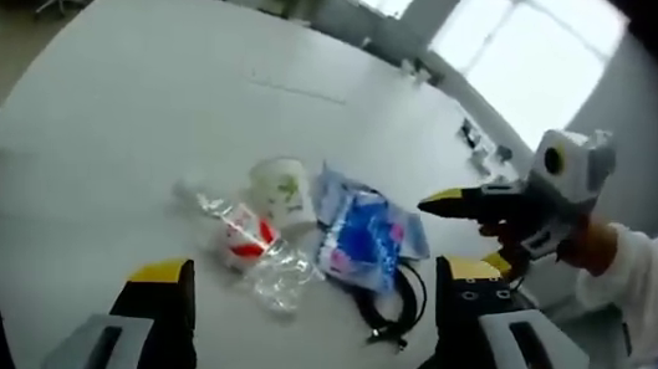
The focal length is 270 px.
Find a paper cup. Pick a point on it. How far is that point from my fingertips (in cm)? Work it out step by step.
Where the fingertips would meet: at (301, 251), depth ≈ 12.4 cm
Paper cup: at (279, 179), depth ≈ 29.2 cm
Ahead = object depth − fingertip depth = 29.2 − 12.4 = 16.8 cm
Right of the fingertips ≈ -2.8 cm
Down from the fingertips ≈ -1.7 cm
Straight-line distance = √(ahead² + right² + down²) = √(16.8² + (-2.8)² + (-1.7)²) = 17.1 cm
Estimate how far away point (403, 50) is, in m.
2.543
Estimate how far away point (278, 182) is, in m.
0.290
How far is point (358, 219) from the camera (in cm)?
34.8
